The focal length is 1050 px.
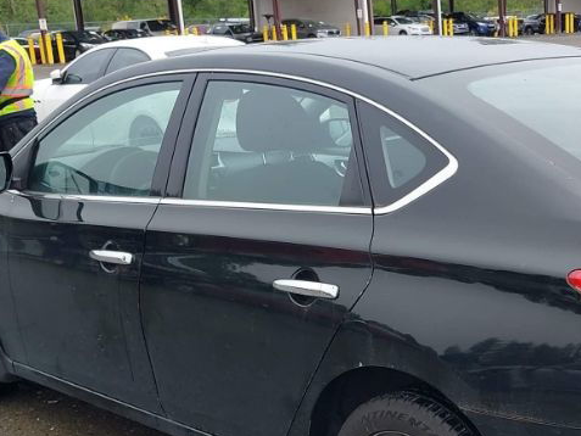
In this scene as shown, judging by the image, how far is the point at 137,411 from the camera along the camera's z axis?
13.1 ft

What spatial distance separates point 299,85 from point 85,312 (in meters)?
1.30

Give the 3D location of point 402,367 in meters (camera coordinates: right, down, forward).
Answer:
(0.31, 0.41, 2.84)

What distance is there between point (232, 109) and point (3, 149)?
6.82m

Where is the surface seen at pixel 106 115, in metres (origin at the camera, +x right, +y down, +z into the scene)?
(-0.71, -0.40, 4.26)

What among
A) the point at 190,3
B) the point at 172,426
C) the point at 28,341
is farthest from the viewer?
the point at 190,3

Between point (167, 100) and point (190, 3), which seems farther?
point (190, 3)

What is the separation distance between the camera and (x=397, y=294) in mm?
2878

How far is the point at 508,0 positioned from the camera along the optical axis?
78190 mm

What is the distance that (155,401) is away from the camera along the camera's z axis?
12.7ft

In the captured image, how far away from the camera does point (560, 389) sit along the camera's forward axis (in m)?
2.50

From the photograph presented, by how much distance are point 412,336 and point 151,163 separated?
4.78ft

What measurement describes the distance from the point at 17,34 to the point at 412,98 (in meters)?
53.5

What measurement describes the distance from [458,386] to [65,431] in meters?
2.62

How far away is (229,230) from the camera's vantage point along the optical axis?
11.3ft

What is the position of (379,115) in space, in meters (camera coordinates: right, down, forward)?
(0.27, -0.31, 3.15)

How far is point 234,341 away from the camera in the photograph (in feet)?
11.2

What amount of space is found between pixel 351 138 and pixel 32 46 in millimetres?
36539

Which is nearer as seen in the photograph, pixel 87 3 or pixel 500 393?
pixel 500 393

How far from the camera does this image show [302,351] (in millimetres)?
3171

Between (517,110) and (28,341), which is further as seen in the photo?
(28,341)

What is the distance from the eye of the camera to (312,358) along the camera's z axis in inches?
124

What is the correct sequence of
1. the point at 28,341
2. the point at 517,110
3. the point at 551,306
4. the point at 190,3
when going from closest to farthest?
1. the point at 551,306
2. the point at 517,110
3. the point at 28,341
4. the point at 190,3
